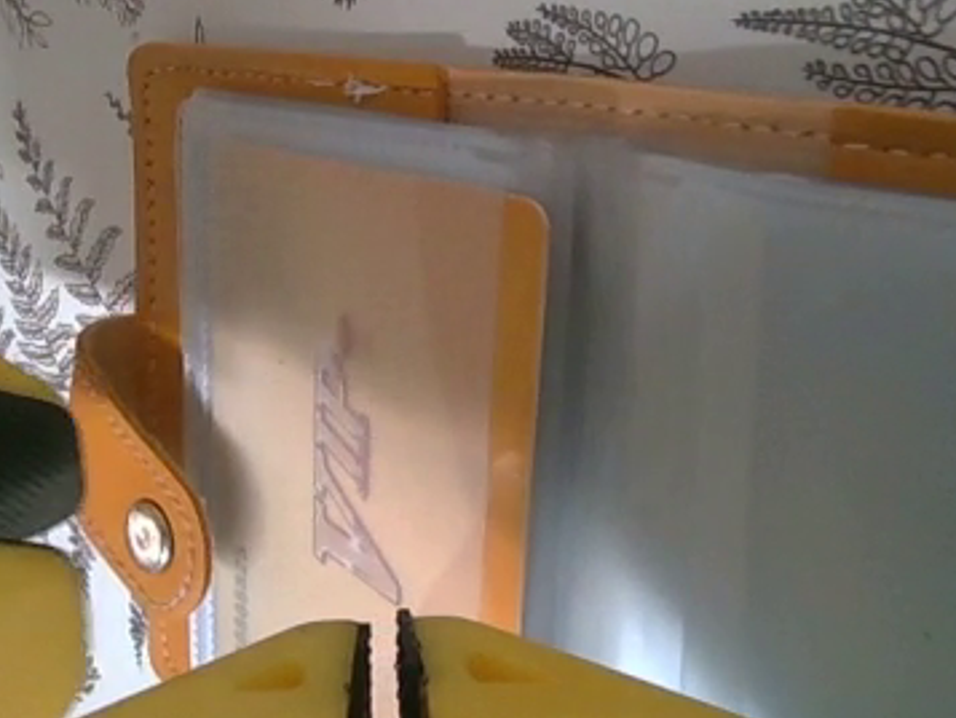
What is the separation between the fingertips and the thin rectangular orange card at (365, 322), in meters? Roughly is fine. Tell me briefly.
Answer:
The distance separating the thin rectangular orange card at (365, 322) from the fingertips is 0.04 meters.
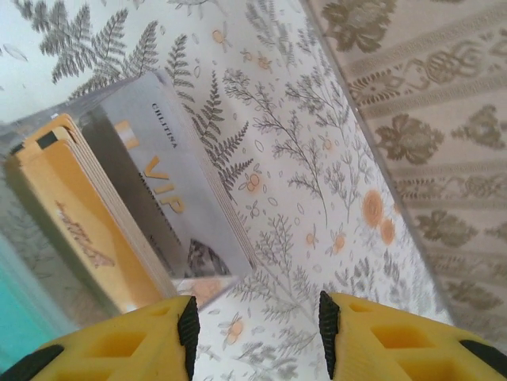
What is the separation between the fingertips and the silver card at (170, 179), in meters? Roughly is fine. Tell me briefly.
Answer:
The distance separating the silver card at (170, 179) from the fingertips is 0.06 meters.
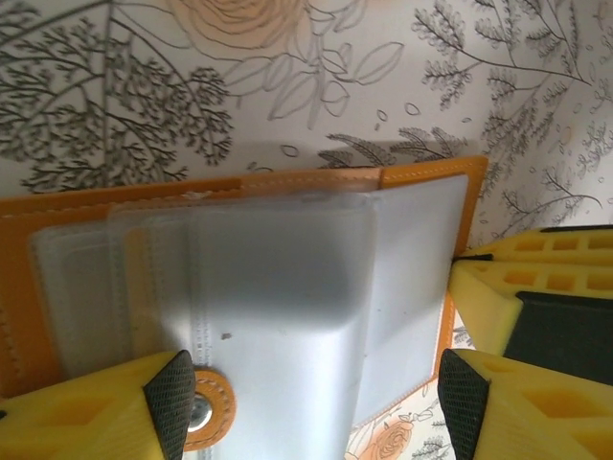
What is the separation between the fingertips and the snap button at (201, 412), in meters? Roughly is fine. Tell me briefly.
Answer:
The distance separating the snap button at (201, 412) from the fingertips is 0.03 meters.
